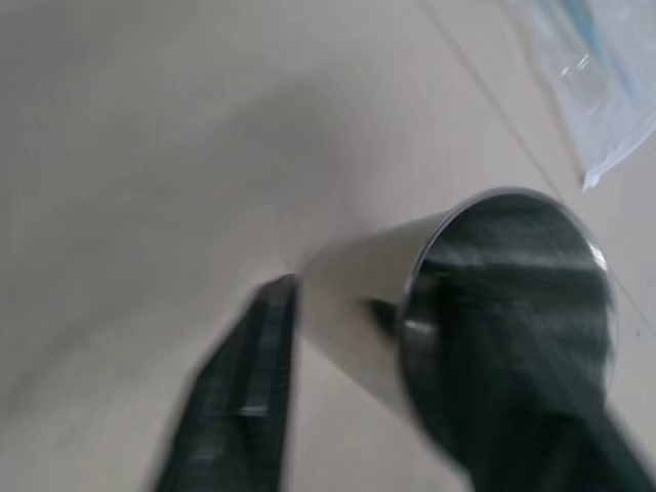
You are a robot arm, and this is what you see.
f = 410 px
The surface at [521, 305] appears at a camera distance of 0.076 metres.
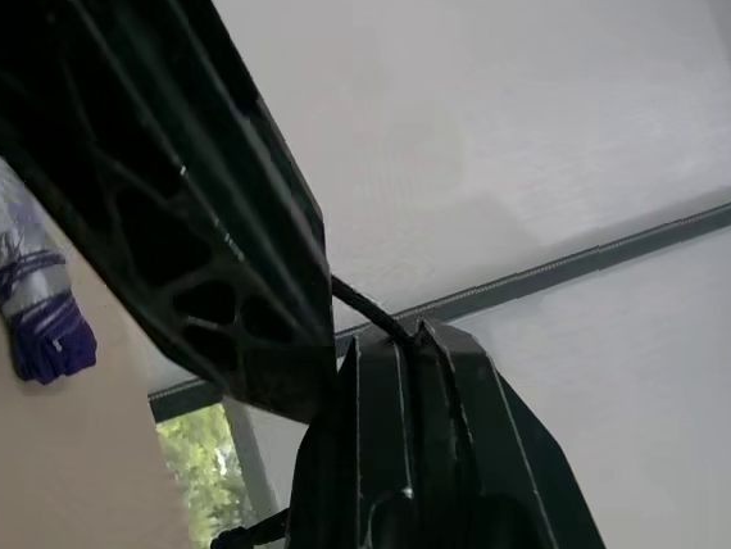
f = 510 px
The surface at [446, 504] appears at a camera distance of 0.060 metres.
